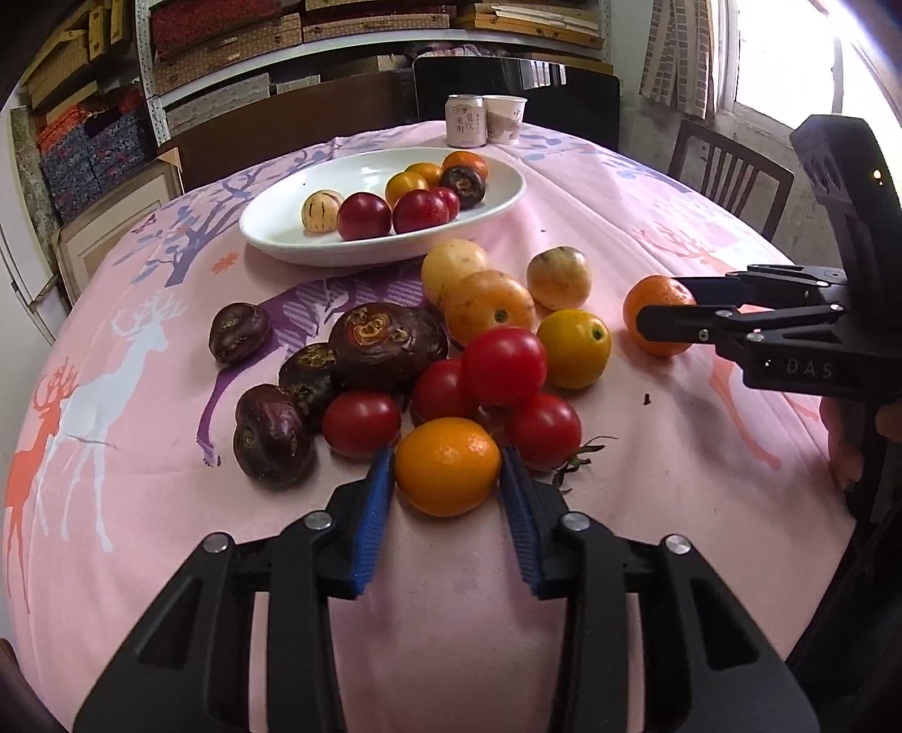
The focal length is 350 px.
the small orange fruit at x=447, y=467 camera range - 10.6 centimetres
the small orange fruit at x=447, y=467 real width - 3.6 centimetres
